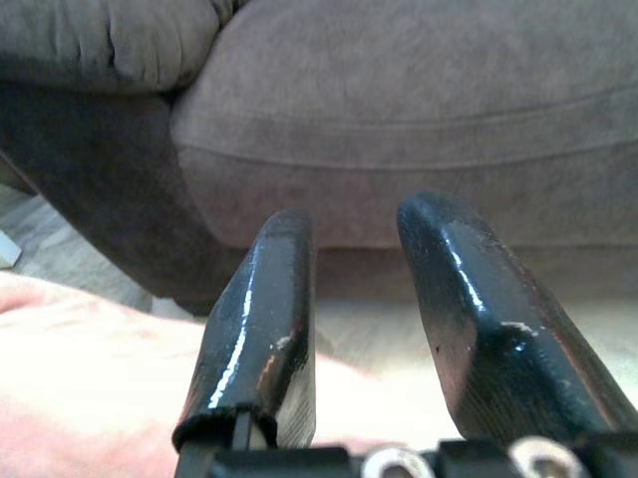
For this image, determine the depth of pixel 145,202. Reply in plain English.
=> In this image, the depth of pixel 145,202 is roughly 18.5 inches.
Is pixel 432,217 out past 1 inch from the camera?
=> yep
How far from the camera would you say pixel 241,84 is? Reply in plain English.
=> In camera coordinates, pixel 241,84 has a depth of 14.7 inches.
